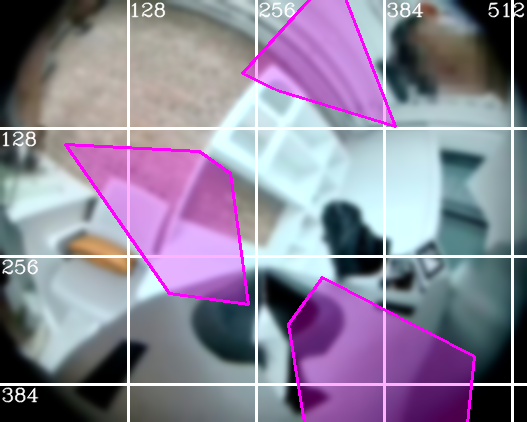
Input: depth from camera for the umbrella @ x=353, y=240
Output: ~7.4 inches
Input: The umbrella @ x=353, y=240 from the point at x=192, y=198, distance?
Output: ~34.1 inches
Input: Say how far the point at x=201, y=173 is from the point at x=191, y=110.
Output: ~17.2 inches
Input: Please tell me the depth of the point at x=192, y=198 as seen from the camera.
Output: ~30.2 inches
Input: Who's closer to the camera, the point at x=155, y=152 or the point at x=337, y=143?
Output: The point at x=155, y=152
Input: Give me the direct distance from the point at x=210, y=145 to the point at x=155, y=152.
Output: ~18.2 inches
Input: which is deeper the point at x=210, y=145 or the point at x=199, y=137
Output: The point at x=199, y=137
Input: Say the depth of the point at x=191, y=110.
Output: ~24.6 inches
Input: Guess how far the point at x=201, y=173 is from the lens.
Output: ~30.0 inches
